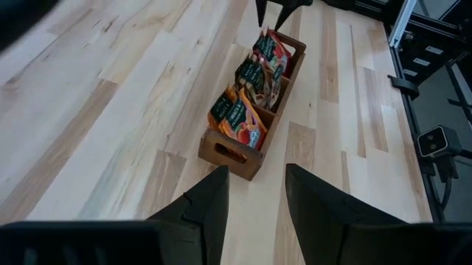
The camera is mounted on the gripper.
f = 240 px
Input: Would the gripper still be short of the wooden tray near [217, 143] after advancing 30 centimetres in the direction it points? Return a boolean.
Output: false
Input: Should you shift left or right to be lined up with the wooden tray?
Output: left
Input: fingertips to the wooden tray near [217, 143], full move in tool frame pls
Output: left: 3.5 centimetres / down: 5.4 centimetres / forward: 17.1 centimetres
